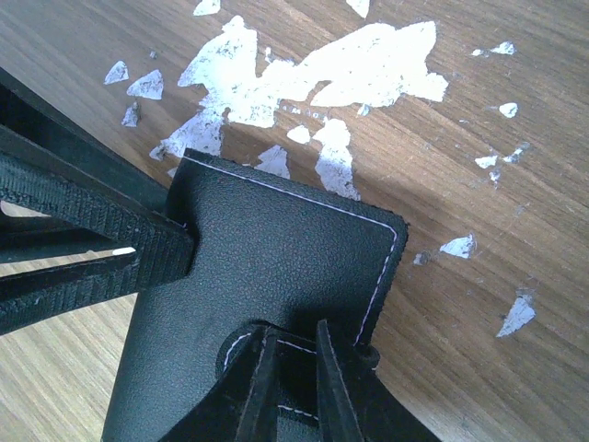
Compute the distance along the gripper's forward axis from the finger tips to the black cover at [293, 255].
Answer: 0.014 metres
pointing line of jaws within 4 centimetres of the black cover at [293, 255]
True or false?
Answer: true
